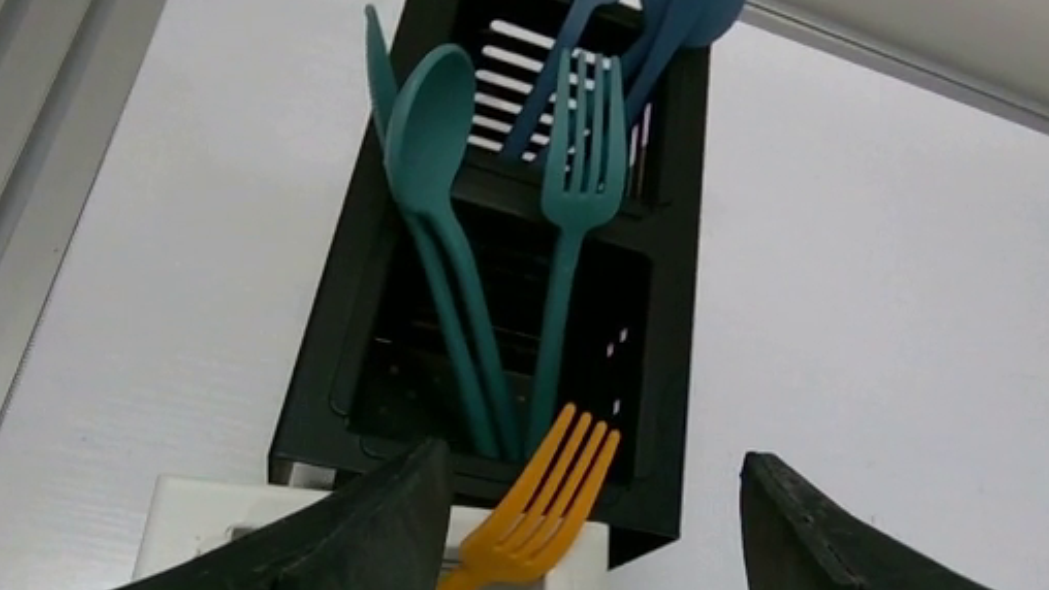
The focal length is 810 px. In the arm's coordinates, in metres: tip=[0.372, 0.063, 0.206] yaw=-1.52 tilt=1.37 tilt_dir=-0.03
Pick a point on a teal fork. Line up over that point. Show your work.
Teal fork: pixel (585, 176)
Where the gripper would land: (520, 535)
Error right in the picture: about 0.008 m
Error up in the picture: about 0.099 m
Picture right, in the arm's axes = (cos(yaw), sin(yaw)) = (cos(-1.52), sin(-1.52)) = (0.051, -0.999)
Picture up, in the arm's axes = (-sin(yaw), cos(yaw)) = (0.999, 0.051)
Move = error right * picture right + error up * picture up = 0.008 * (0.051, -0.999) + 0.099 * (0.999, 0.051) = (0.099, -0.003) m
New position = tip + move = (0.372, 0.063) + (0.099, -0.003) = (0.471, 0.060) m
Distance to move = sqrt(0.099^2 + (-0.003)^2) = 0.099 m
Lined up to begin with (within 0.02 m)? 0.099 >= 0.02, so no
